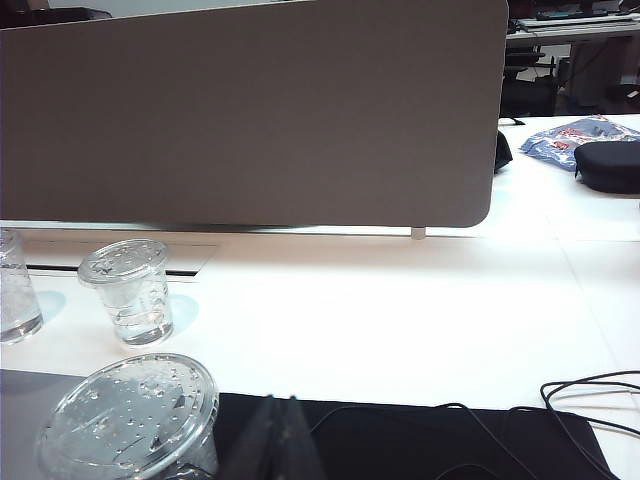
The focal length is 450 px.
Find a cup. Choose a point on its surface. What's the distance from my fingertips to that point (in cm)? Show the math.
Where the fingertips would meet: at (283, 415), depth ≈ 9.6 cm
Cup: at (125, 270), depth ≈ 49.4 cm
Ahead = object depth − fingertip depth = 49.4 − 9.6 = 39.8 cm
Right of the fingertips ≈ -20.8 cm
Down from the fingertips ≈ -0.3 cm
Distance = √(ahead² + right² + down²) = √(39.8² + (-20.8)² + (-0.3)²) = 44.9 cm
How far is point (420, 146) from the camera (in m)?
0.64
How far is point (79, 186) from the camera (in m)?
0.80
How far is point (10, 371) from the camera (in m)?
0.49
